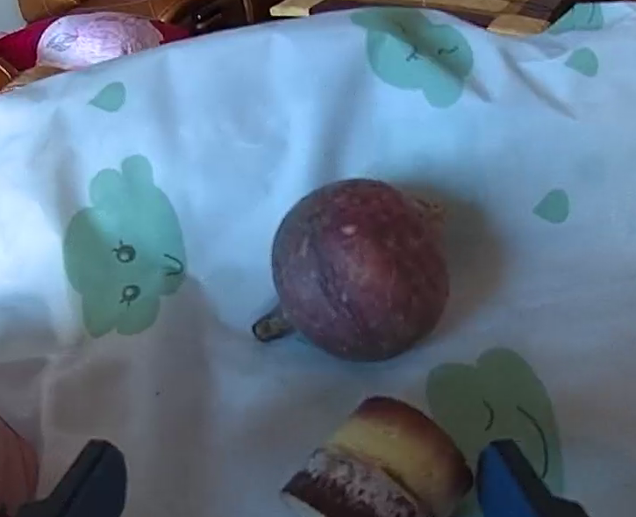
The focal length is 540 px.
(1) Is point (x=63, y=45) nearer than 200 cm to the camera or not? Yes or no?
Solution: yes
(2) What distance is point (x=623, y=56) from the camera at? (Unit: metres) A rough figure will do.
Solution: 0.17 m
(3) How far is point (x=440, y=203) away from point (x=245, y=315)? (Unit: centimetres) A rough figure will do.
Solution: 7 cm
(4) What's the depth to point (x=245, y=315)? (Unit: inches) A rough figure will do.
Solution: 7 in
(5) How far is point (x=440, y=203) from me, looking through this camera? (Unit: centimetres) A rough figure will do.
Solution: 17 cm
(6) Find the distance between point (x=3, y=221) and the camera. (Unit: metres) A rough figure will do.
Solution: 0.17 m
